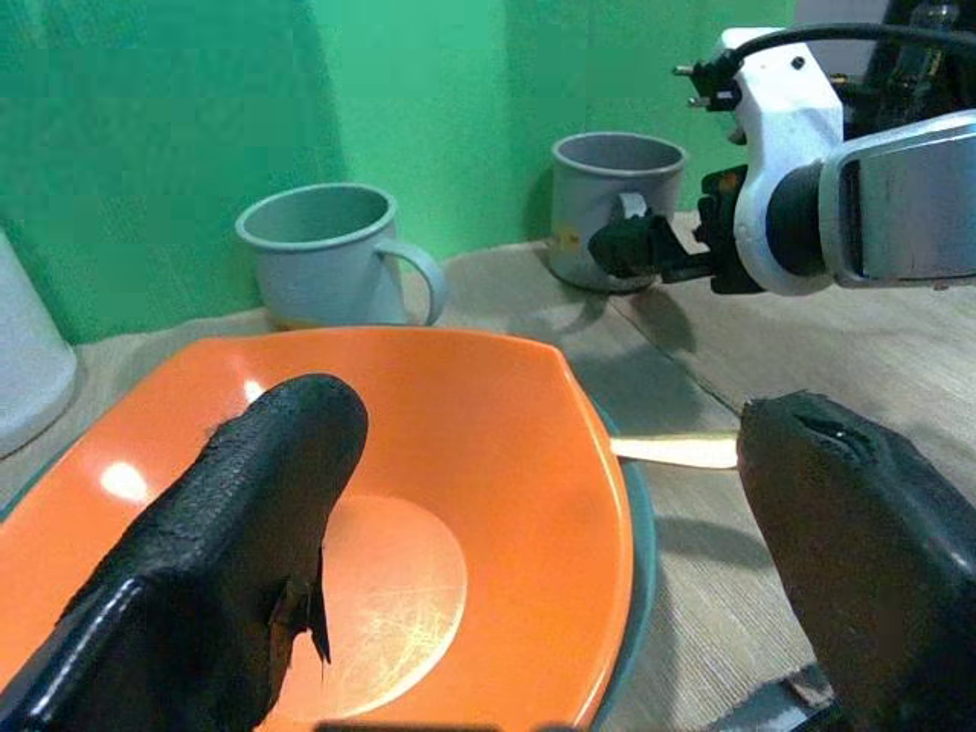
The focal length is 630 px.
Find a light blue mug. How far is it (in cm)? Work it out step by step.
Pixel: (327, 247)
Endpoints: (257, 256), (425, 252)
Apparent size = √((425 − 257)² + (256 − 252)²) = 168 px
True size ≈ 8.2 cm
Depth = focal length × true size ÷ apparent size = 630 × 8.2 ÷ 168 = 30.8 cm
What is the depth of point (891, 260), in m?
0.21
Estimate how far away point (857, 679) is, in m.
0.07
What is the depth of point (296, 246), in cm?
29.9
